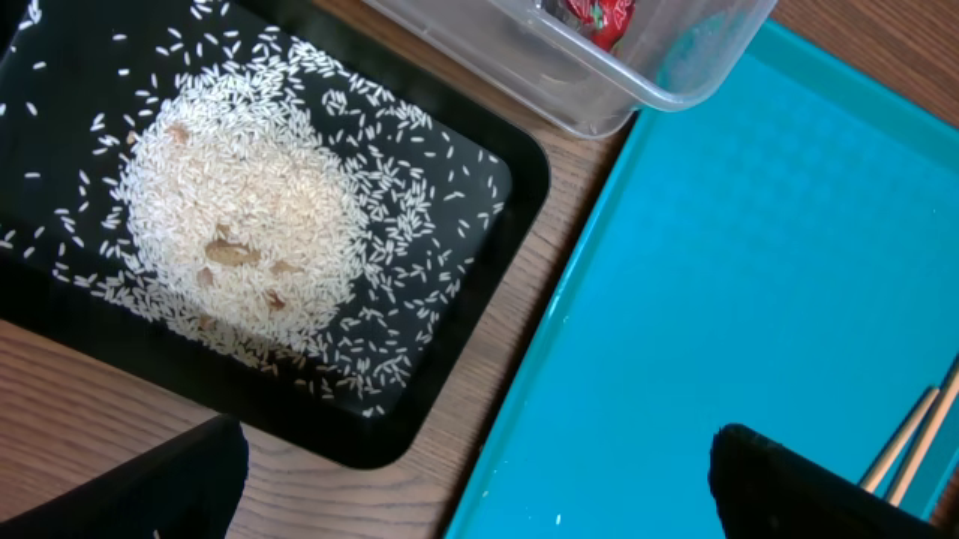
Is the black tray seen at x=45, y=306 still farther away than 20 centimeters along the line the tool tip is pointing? No.
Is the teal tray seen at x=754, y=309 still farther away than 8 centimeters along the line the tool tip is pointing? Yes.
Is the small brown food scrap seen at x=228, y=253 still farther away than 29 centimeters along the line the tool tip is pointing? No.
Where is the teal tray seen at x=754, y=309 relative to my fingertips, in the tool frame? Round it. 17 centimeters right, 8 centimeters down, 19 centimeters forward.
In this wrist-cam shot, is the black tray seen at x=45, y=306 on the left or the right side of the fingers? Left.
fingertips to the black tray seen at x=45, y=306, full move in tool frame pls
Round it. 21 centimeters left, 5 centimeters down, 13 centimeters forward.
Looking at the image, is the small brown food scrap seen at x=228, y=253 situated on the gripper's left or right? Left.
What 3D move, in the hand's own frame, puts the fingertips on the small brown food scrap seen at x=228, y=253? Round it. 13 centimeters left, 3 centimeters down, 16 centimeters forward.
